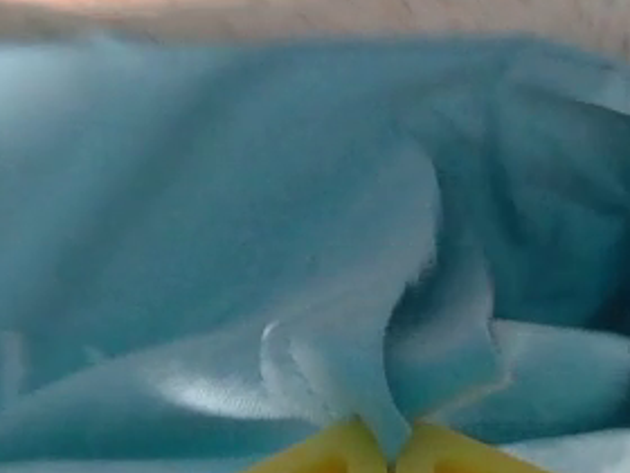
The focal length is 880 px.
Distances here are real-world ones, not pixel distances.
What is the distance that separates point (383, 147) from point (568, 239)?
48 mm

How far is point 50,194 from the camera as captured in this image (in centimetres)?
24.4

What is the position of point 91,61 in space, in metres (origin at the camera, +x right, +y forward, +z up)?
(-0.060, 0.237, 0.047)

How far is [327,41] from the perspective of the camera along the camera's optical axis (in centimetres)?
21.8

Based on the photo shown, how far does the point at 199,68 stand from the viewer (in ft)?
0.749

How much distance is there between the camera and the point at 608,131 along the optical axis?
7.40 inches

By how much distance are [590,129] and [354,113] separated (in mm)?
56

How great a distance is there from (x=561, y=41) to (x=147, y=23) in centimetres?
10.9

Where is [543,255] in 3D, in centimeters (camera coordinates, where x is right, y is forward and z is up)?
(5.1, 19.5, -0.4)

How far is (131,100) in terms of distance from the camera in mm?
234

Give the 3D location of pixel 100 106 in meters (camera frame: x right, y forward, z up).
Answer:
(-0.057, 0.237, 0.035)

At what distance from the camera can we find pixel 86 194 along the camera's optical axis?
0.788ft

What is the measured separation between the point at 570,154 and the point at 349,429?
0.120 m

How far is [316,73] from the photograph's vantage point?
0.216 meters

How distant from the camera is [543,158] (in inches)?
7.65

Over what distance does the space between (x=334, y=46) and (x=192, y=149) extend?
1.80 inches

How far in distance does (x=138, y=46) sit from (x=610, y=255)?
0.433 feet

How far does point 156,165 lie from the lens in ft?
0.765
